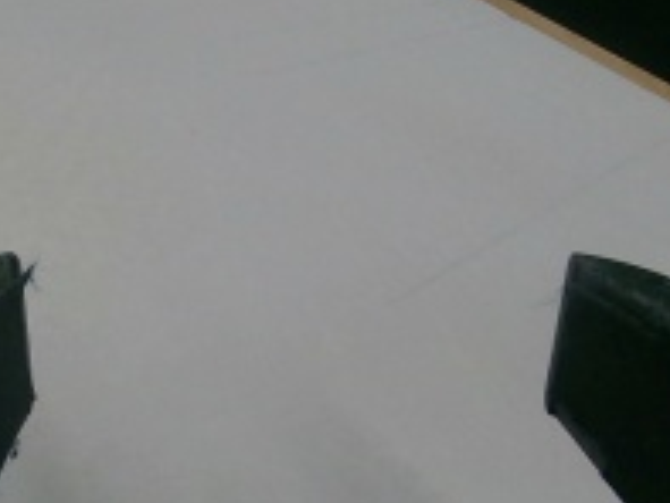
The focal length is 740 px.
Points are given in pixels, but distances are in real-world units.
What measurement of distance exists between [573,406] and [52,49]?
24.2cm

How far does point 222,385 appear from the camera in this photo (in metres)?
0.177

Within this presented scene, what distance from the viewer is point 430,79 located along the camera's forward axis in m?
0.359

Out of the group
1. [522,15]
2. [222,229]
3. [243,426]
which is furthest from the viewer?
[522,15]

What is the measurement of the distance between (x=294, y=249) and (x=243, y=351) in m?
0.048

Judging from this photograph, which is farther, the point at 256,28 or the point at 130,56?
the point at 256,28

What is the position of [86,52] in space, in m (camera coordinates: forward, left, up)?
(0.281, 0.097, 0.078)

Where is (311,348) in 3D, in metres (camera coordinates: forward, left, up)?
(0.197, 0.007, -0.026)

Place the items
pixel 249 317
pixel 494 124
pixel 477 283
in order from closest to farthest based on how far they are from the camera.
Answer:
pixel 249 317
pixel 477 283
pixel 494 124

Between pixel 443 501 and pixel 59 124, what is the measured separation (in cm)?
16.7

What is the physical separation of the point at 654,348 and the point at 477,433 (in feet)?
0.369

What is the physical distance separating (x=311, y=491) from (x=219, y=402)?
0.030 meters

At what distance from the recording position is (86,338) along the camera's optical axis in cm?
17.3

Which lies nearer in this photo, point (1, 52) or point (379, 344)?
point (379, 344)

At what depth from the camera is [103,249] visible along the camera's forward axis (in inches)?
7.83

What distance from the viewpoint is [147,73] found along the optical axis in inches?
11.14

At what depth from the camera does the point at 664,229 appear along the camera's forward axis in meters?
0.314

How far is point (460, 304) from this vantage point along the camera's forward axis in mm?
233

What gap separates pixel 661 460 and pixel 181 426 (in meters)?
0.106

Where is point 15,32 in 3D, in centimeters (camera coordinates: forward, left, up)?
(27.6, 12.4, 8.6)

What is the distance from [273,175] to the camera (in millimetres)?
255

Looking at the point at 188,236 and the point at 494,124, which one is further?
the point at 494,124

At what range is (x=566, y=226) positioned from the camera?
29.2 cm
